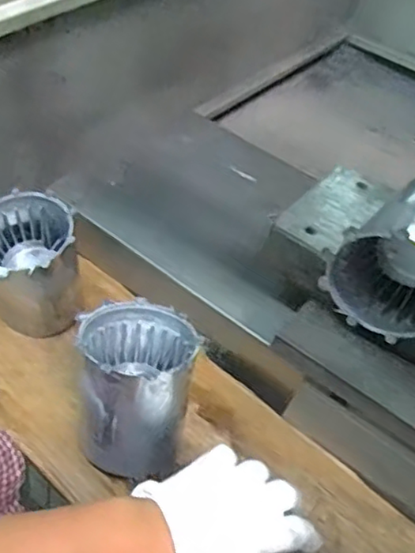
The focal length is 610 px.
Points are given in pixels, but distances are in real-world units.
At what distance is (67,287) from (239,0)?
519 mm

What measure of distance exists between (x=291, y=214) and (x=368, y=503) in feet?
0.847

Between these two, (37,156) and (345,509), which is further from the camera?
(37,156)

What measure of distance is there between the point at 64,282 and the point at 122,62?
12.75 inches

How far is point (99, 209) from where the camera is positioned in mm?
670

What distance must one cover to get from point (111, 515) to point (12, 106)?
0.450m

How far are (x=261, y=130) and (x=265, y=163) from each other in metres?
0.266

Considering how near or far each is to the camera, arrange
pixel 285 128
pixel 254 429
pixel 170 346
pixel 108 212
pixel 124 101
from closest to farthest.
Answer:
1. pixel 170 346
2. pixel 254 429
3. pixel 108 212
4. pixel 124 101
5. pixel 285 128

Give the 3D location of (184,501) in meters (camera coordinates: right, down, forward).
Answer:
(-0.017, 0.157, 0.418)

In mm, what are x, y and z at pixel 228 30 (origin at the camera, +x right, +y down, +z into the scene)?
(21, -338, 893)

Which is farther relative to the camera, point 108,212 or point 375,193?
point 108,212

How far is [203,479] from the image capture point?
441 mm

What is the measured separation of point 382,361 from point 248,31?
60.1 cm

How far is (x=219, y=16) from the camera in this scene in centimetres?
85.6

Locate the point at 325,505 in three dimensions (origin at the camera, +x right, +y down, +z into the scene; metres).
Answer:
(0.097, 0.195, 0.529)

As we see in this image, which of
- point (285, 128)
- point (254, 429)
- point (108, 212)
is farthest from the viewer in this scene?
point (285, 128)

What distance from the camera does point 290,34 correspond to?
1051 millimetres

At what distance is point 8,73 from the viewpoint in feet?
1.994

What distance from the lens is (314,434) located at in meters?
0.564

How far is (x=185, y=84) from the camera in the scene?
0.883 m

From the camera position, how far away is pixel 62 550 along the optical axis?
1.146ft

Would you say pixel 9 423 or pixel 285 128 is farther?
pixel 285 128

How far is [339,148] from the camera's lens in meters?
1.033
